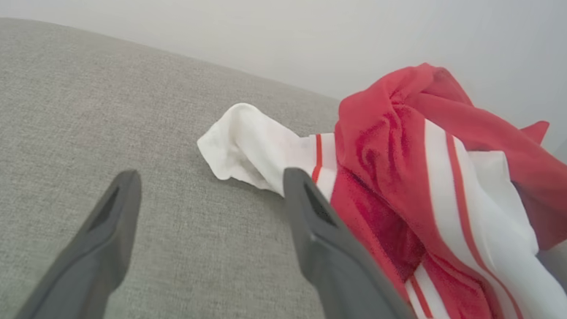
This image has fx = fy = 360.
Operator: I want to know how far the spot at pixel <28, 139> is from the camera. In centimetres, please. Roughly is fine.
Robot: Approximately 21 cm
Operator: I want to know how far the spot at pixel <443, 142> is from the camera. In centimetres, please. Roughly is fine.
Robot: Approximately 18 cm
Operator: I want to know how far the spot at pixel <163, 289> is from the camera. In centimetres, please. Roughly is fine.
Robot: Approximately 18 cm
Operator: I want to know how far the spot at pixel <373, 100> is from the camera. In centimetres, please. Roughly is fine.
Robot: Approximately 20 cm
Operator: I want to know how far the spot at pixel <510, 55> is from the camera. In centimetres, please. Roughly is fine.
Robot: Approximately 66 cm
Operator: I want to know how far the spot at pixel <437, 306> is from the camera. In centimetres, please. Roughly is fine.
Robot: Approximately 21 cm
